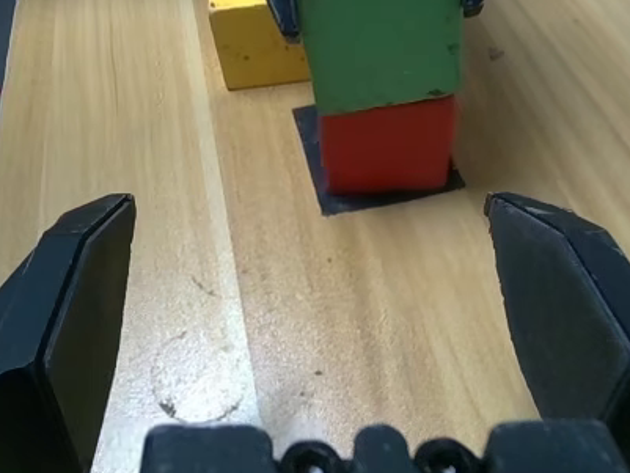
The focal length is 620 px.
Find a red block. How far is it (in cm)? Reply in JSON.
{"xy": [390, 143], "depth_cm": 19.3}
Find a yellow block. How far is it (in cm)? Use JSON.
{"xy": [252, 25], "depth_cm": 23.2}
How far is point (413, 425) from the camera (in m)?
0.16
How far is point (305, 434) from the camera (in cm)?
16.6
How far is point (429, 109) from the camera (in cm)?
18.2
